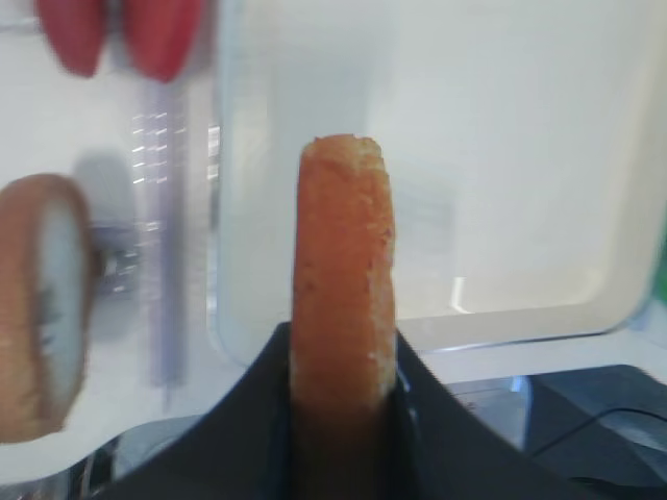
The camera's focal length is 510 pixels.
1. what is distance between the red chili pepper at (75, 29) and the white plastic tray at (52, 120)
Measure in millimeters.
Best guess: 70 mm.
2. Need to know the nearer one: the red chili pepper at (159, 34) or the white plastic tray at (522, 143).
Pretty sure it's the red chili pepper.
